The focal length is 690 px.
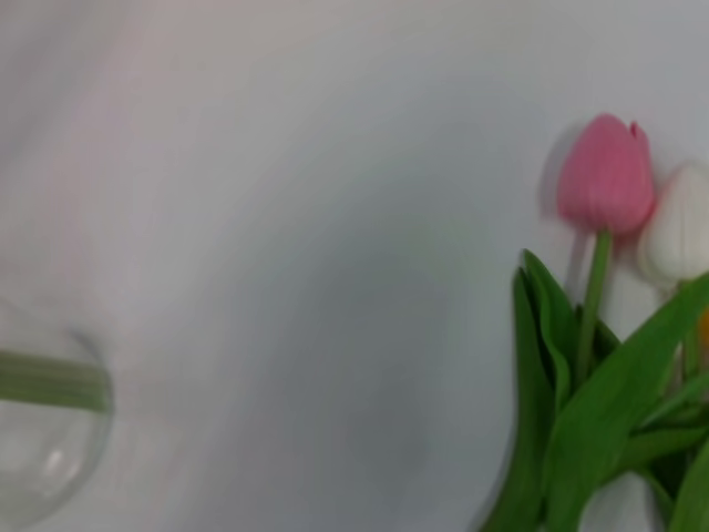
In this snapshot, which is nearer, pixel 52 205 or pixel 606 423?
pixel 606 423

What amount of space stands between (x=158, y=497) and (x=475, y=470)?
5.10 inches

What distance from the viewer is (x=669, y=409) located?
0.798ft

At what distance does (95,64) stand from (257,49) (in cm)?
8.1

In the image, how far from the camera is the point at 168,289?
1.005ft

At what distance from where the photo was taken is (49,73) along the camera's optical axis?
1.128 feet

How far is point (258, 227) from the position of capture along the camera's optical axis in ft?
1.017

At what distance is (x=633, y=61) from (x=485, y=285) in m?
0.121

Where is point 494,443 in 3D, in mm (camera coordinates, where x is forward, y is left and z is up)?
(279, -64, -75)

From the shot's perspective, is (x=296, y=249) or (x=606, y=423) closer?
(x=606, y=423)

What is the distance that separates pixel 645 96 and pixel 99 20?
0.264 m

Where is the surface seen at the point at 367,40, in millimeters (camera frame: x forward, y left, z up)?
(330, -15, 105)

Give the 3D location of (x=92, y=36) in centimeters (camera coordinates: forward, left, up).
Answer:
(34.7, 12.2, 11.2)

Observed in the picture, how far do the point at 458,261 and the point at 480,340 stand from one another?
3.5cm

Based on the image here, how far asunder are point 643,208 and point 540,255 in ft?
0.147

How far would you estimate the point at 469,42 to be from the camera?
1.053 feet

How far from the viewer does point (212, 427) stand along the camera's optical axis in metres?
0.290

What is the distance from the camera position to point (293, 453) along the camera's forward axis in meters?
0.285

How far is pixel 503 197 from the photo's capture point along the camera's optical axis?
30.2cm

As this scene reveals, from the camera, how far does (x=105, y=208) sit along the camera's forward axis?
1.045 feet
